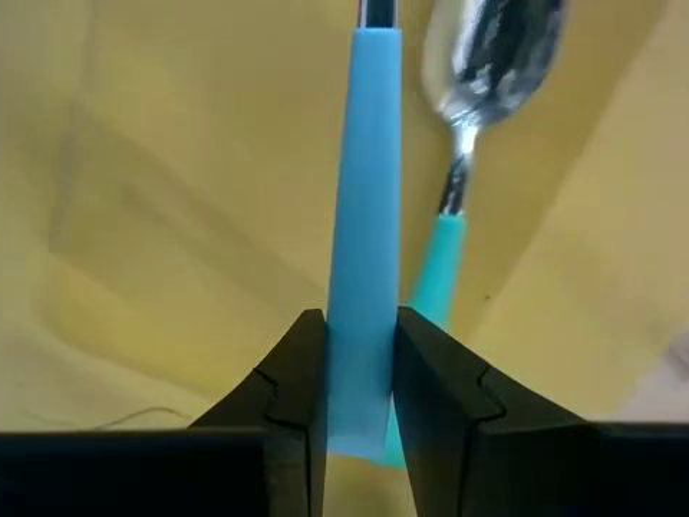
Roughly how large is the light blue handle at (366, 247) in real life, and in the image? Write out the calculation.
Physical size ≈ 8.9 cm
Edges: (350, 454), (384, 29)
Apparent size = sqrt((384 - 350)^2 + (454 - 29)^2) = 426 px
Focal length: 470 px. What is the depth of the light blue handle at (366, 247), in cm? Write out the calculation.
Distance = focal length * physical size / apparent size = 470 * 8.9 / 426 = 9.8 cm
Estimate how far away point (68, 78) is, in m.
0.160
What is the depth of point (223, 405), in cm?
6.5
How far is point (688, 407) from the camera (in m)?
0.185
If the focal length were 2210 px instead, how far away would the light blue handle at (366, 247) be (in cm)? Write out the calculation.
Distance = focal length * physical size / apparent size = 2210 * 8.9 / 426 = 46.2 cm
